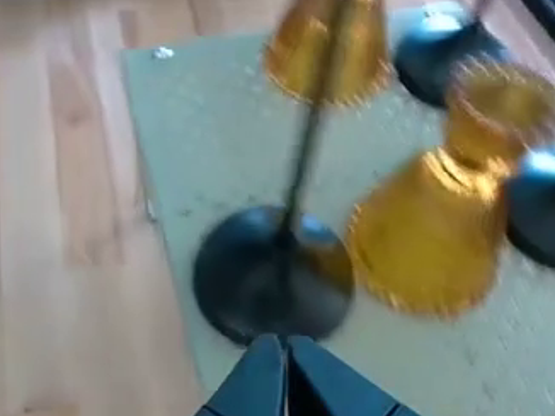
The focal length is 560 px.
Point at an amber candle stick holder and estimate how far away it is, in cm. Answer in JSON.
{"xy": [428, 220], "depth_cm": 21.5}
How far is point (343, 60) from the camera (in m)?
0.284
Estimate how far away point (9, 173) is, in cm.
42.9
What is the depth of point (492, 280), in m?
0.242
